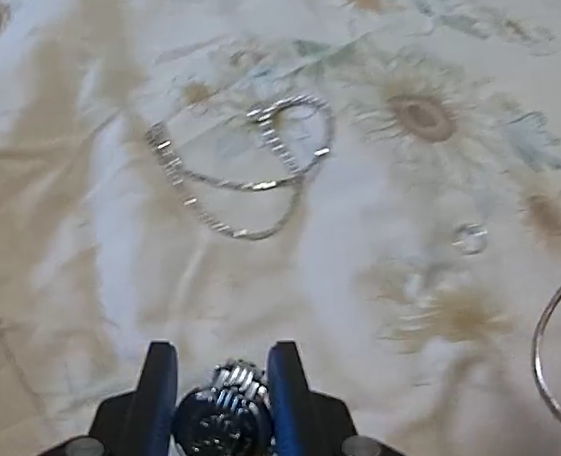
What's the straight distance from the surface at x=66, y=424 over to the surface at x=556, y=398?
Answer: about 23 cm
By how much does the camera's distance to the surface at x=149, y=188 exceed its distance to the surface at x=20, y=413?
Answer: about 8 cm
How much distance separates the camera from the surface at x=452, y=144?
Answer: about 32 cm
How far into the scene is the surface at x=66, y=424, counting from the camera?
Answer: about 17 cm
